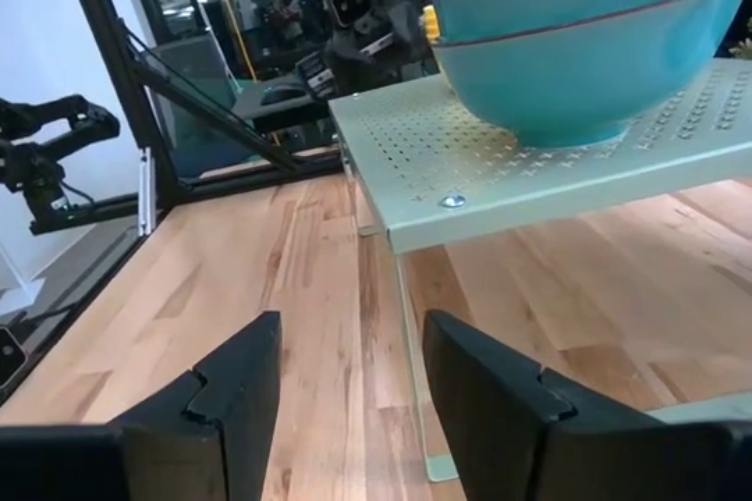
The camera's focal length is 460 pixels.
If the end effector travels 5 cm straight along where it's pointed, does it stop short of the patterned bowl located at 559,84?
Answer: yes
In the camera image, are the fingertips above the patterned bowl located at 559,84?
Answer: No.
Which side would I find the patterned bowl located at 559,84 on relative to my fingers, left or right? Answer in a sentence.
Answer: The patterned bowl located at 559,84 lies to the gripper's right.
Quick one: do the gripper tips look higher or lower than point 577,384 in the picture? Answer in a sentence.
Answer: In the picture, the gripper tips appear higher than point 577,384.
